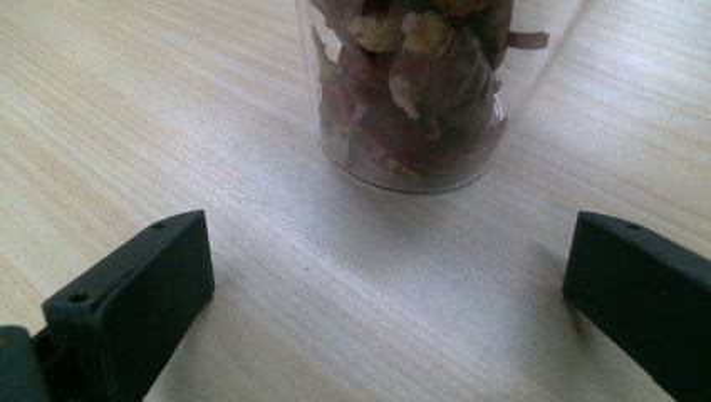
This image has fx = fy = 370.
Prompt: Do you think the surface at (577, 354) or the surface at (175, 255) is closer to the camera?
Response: The surface at (175, 255).

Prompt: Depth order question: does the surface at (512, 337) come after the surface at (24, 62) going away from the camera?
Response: No.

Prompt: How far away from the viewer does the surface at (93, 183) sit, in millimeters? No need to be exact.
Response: 112 millimetres.

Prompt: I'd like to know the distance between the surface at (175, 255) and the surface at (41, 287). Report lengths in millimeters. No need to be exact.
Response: 60 millimetres.

